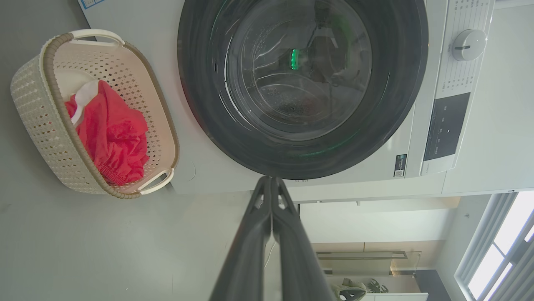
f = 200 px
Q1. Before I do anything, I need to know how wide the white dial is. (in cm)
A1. 5.4

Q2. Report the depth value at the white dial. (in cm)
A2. 31.8

